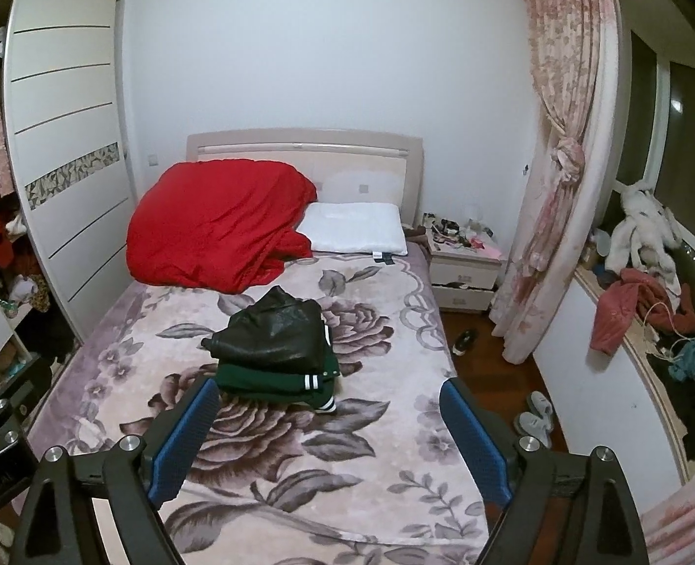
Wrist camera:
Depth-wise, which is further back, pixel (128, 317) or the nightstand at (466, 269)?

nightstand at (466, 269)

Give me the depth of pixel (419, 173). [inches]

65.2

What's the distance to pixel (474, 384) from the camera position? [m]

1.462

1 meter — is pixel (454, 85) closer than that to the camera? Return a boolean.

false

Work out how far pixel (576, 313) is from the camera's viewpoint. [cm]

118.0

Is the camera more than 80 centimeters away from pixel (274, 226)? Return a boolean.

true

